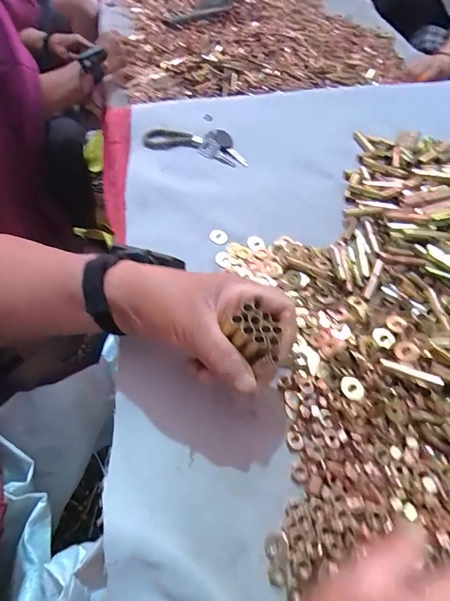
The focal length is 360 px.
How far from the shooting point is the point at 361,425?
27.6 centimetres

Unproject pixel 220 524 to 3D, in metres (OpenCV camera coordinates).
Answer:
(-0.003, 0.160, 0.256)

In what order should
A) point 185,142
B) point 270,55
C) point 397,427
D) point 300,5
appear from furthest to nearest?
1. point 300,5
2. point 270,55
3. point 185,142
4. point 397,427

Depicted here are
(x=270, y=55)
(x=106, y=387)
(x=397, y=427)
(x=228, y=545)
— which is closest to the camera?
(x=228, y=545)

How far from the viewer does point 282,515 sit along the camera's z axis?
10.35 inches

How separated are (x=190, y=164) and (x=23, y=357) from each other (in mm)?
295

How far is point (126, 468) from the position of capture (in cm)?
27.5

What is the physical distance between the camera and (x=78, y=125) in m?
0.854

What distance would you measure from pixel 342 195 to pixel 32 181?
31.97 inches

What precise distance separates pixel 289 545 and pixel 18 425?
12.25 inches

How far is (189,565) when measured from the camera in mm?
239

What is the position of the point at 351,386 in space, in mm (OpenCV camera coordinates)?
(104, 70, 295)

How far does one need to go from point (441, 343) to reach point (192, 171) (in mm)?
328

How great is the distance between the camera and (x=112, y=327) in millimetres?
298

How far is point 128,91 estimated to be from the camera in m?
0.952

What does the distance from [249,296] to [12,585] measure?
351 millimetres

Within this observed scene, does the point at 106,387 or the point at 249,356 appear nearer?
the point at 249,356

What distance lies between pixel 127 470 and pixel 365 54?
1.219m

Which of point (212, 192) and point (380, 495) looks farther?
point (212, 192)

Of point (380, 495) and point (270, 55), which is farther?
point (270, 55)

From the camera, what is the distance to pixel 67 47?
1003 millimetres

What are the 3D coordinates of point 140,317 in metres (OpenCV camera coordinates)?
(-0.062, 0.013, 0.263)

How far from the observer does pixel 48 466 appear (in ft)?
1.361
